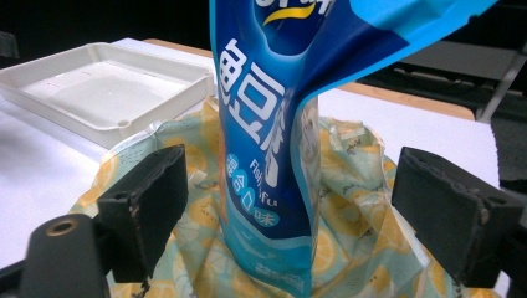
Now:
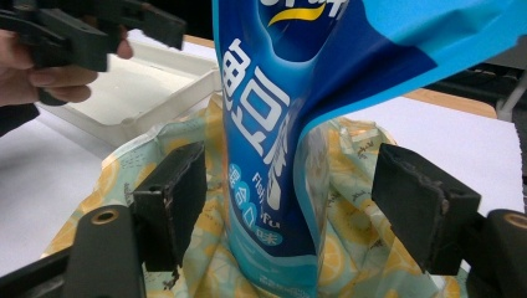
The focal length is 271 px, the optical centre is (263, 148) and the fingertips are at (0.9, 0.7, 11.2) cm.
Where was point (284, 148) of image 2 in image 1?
[281, 126]
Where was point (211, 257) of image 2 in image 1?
[208, 249]
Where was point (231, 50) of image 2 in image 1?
[228, 49]
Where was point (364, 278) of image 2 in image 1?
[355, 265]
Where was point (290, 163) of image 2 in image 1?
[287, 139]
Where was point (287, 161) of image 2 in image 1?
[285, 137]
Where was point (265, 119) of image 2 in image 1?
[261, 109]
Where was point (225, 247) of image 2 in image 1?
[221, 241]
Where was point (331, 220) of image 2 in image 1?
[323, 214]
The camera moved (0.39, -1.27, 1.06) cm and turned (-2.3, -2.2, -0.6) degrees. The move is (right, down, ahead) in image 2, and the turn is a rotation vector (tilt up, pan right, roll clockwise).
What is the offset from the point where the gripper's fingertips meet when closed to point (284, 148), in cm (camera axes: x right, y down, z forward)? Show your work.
Same point in image 1: (281, 126)
Lens distortion: small
With the camera's turn undone = (281, 126) rotated by (2.3, 2.2, 0.6) degrees = (292, 115)
Disparity in y = 115 - 148 = -33 px
Pixels from centre = 115 - 148 = -33 px
Depth = (focal length · move down - pixels from centre · move ahead) / disparity = (271 · (-1.27) - (-33) · 1.06) / (-33) = (-344.17 - (-34.98)) / (-33) = -309.19 / (-33) = 9.4 cm
Right of the camera = (x - centre x) · depth / focal length = (284 - 263) · 9.4 / 271 = 0.7 cm
Down from the camera = (y - centre y) · depth / focal length = (148 - 148) · 9.4 / 271 = 0.0 cm
Offset = (right, down, depth) - fingertips = (0.7, 0.0, 9.4) - (0.9, 0.7, 11.2) = (-0.2, -0.7, -1.8) cm
Between the fingers? maybe
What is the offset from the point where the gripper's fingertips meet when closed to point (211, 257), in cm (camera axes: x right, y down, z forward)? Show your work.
Same point in image 1: (208, 249)
Lens distortion: small
With the camera's turn undone = (208, 249) rotated by (2.3, 2.2, 0.6) degrees = (218, 236)
Disparity in y = 236 - 257 = -21 px
Pixels from centre = 236 - 148 = 88 px
Depth = (focal length · move down - pixels from centre · move ahead) / disparity = (271 · (-1.27) - 88 · 1.06) / (-21) = (-344.17 - 93.28) / (-21) = -437.45 / (-21) = 20.8 cm
Right of the camera = (x - centre x) · depth / focal length = (211 - 263) · 20.8 / 271 = -4.0 cm
Down from the camera = (y - centre y) · depth / focal length = (257 - 148) · 20.8 / 271 = 8.4 cm
Offset = (right, down, depth) - fingertips = (-4.0, 8.4, 20.8) - (0.9, 0.7, 11.2) = (-4.9, 7.7, 9.6) cm
Between the fingers? no
